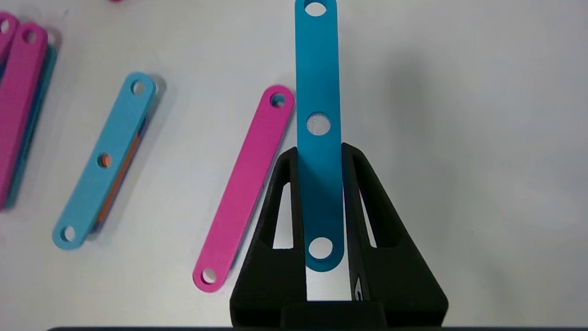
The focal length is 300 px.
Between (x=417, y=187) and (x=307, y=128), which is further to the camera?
(x=417, y=187)

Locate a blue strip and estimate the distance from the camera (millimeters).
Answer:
(318, 115), 124 millimeters

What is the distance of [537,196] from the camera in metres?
0.176

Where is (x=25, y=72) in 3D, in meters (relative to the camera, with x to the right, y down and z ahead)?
(-0.174, -0.062, 0.191)

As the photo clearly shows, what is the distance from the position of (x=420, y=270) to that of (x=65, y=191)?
0.222 meters

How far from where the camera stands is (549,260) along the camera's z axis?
0.174 metres

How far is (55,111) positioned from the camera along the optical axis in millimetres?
201

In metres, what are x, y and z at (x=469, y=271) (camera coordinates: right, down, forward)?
(0.103, 0.061, 0.176)

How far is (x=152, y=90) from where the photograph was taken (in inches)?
7.25

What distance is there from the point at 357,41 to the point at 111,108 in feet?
0.548

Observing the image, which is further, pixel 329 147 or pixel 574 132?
pixel 574 132

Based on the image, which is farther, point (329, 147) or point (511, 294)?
point (511, 294)

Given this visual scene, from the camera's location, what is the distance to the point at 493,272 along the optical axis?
176 mm

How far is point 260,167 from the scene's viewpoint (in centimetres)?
17.8

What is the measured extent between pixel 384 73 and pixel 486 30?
0.222 ft

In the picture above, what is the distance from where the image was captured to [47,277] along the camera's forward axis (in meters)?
0.196

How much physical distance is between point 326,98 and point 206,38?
0.116 m

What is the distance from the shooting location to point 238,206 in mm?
178
